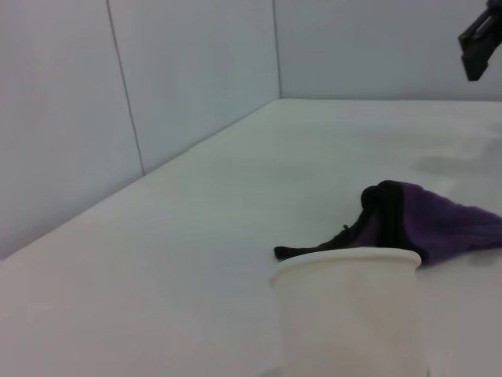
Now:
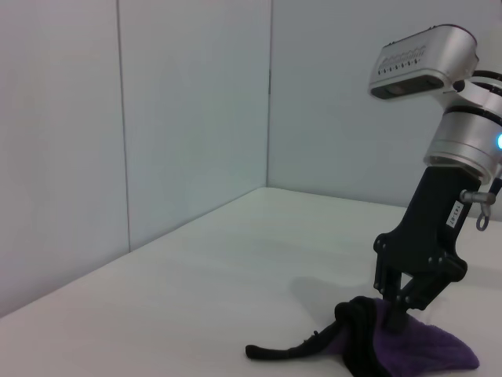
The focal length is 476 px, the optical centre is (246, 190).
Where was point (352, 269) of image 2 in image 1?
[378, 164]
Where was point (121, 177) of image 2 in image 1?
[124, 98]
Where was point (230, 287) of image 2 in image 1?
[251, 197]
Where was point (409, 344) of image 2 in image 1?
[447, 224]
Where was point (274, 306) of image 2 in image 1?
[299, 208]
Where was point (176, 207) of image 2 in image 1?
[188, 127]
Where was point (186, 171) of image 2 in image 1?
[192, 87]
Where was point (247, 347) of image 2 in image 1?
[275, 249]
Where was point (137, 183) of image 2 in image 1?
[142, 103]
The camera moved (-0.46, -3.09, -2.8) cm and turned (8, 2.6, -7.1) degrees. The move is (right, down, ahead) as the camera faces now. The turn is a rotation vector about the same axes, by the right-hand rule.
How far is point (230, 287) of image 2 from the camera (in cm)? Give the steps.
Match in image 1: (251, 197)
Lens distortion: small
Without the rotation = (251, 197) rotated by (-8, -2.6, 7.1) degrees = (224, 263)
Disparity in y = 263 - 287 = -24 px
Pixels from centre = 263 - 190 = 73 px
Depth = (focal length * move down - pixels from centre * move ahead) / disparity = (476 * (-3.09) - 73 * (-2.8)) / (-24) = (-1470.84 - (-204.4)) / (-24) = -1266.44 / (-24) = 52.8 cm
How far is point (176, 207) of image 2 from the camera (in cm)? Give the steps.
Match in image 1: (188, 127)
Lens distortion: small
Without the rotation = (188, 127) rotated by (-8, -2.6, 7.1) degrees = (171, 186)
Disparity in y = 186 - 207 = -21 px
Pixels from centre = 186 - 190 = -4 px
Depth = (focal length * move down - pixels from centre * move ahead) / disparity = (476 * (-3.09) - (-4) * (-2.8)) / (-21) = (-1470.84 - 11.2) / (-21) = -1482.04 / (-21) = 70.6 cm
